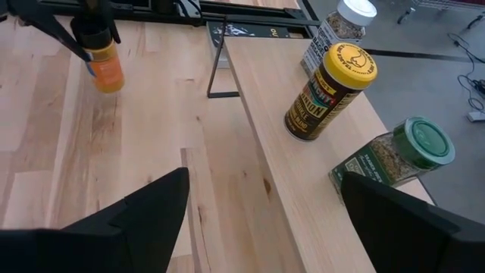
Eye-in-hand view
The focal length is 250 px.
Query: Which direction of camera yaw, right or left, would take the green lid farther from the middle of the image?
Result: left
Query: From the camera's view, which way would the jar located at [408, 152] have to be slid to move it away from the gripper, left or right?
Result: right
